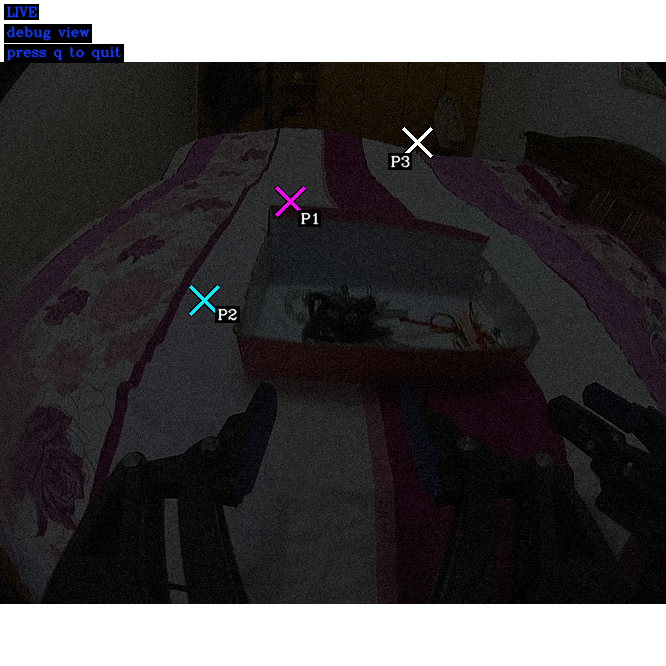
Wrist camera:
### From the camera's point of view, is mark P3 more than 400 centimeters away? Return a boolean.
False

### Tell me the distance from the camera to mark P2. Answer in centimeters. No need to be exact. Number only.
28

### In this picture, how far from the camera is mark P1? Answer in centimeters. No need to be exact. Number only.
54

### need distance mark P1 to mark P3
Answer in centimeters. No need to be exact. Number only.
231

